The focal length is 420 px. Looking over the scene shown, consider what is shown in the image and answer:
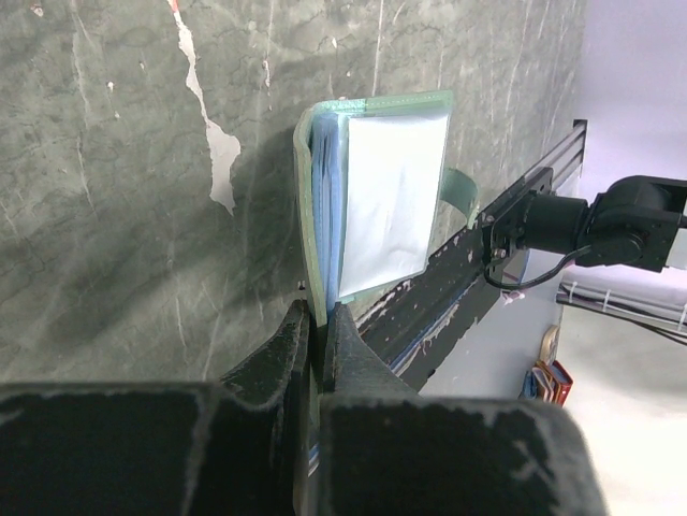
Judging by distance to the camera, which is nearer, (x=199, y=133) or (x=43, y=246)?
(x=43, y=246)

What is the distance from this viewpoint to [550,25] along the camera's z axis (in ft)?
1.472

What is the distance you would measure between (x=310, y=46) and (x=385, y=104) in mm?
53

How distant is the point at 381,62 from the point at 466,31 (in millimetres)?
113

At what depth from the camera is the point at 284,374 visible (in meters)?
0.086

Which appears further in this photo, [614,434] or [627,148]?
[614,434]

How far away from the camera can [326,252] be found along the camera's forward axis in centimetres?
15.4

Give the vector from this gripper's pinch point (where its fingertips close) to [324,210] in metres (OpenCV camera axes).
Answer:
(-0.008, -0.038, 0.011)

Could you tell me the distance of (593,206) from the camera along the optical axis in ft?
1.426

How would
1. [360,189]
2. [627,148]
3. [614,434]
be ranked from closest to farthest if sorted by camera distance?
[360,189] → [627,148] → [614,434]

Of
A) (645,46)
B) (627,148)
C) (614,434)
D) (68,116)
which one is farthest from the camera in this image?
(614,434)

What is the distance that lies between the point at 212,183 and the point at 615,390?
1148mm

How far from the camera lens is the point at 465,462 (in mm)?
31

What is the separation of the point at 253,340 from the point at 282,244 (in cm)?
5.0

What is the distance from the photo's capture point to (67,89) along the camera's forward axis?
0.128m

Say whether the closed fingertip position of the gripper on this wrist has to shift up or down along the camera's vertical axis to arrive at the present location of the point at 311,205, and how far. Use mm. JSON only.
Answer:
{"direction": "up", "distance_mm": 39}

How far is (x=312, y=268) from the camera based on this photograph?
14.4 centimetres

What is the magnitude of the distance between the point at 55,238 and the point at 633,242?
43.2 centimetres

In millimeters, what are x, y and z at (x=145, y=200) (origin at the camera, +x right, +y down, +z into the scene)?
(-73, -22, 154)

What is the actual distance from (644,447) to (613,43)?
0.899 meters

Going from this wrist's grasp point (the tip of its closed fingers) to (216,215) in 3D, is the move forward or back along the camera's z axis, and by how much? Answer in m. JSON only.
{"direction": "forward", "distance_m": 0.030}

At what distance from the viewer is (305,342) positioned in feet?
0.381

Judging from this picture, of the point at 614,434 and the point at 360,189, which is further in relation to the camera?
the point at 614,434

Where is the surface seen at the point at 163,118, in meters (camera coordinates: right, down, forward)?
(-0.066, -0.052, 0.153)

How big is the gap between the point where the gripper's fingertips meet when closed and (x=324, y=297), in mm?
11

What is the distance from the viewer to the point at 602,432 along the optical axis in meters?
1.046

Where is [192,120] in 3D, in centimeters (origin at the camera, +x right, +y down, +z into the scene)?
(-5.8, -5.4, 16.2)
